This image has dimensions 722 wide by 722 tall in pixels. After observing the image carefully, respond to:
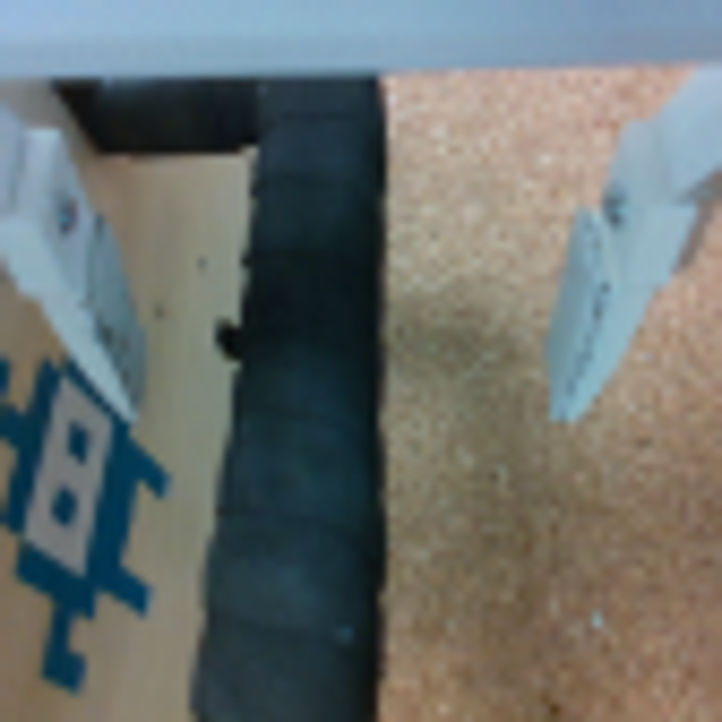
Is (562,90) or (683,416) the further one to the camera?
(562,90)

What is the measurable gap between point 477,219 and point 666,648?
18.1 centimetres

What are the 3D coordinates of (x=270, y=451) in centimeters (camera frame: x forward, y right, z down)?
(15.4, -1.7, 1.5)

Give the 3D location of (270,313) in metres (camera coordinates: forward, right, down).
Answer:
(0.170, -0.018, -0.009)

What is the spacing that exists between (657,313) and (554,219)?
60 millimetres

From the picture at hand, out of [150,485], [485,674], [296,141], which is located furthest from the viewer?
[485,674]

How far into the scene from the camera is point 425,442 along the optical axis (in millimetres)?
323

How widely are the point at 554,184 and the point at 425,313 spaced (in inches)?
3.06

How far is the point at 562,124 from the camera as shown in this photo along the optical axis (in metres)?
0.385

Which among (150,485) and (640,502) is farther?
(640,502)

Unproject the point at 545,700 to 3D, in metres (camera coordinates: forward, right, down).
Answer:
(0.269, 0.052, 0.100)

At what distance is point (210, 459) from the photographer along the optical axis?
283 mm

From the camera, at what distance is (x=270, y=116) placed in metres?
0.201

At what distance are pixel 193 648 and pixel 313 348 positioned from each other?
133 millimetres

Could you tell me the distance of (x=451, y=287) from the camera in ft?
1.166

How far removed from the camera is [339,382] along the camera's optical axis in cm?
16.1

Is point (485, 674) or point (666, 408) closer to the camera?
point (485, 674)

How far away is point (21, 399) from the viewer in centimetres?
19.4

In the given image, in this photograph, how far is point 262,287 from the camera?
174 mm

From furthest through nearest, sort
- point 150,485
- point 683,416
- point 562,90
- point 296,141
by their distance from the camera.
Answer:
point 562,90 → point 683,416 → point 150,485 → point 296,141

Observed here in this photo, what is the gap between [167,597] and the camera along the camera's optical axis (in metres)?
0.247

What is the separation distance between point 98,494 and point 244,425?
7.7 cm
